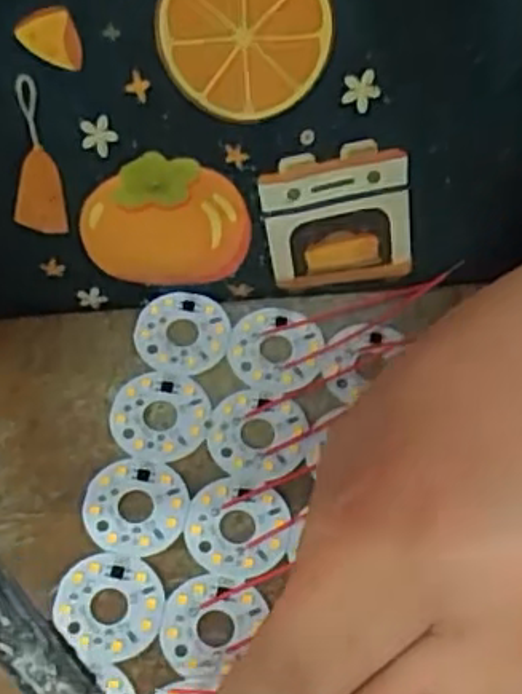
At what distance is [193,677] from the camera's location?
0.781 feet

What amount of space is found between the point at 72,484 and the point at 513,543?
0.16 meters

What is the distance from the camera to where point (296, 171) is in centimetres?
26.6

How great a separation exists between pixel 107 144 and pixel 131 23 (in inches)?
1.33

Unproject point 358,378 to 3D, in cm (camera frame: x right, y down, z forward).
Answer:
(3.0, 1.1, 28.7)

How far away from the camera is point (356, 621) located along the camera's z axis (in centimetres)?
15.7

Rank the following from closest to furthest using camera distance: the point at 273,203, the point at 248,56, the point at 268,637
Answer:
the point at 268,637, the point at 248,56, the point at 273,203

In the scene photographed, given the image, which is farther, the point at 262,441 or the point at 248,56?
the point at 262,441

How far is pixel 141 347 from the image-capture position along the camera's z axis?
29.1 centimetres

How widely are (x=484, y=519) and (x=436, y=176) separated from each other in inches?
5.57

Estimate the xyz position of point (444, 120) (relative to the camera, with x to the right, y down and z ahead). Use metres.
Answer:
(0.050, -0.061, 0.257)

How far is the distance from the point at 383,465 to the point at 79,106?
147 mm

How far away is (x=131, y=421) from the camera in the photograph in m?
0.28

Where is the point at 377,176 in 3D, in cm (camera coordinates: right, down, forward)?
(3.3, -4.8, 26.9)

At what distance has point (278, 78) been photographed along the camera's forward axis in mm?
248

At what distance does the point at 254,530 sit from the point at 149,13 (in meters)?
0.14

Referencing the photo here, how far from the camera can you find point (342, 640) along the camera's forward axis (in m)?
0.16

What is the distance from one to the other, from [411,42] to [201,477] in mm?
132

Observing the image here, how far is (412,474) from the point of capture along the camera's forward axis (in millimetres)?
159

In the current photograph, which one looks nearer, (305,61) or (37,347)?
(305,61)

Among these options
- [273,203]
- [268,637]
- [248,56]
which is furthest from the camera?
[273,203]

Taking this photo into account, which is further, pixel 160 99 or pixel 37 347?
pixel 37 347

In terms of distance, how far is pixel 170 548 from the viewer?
25.7 cm
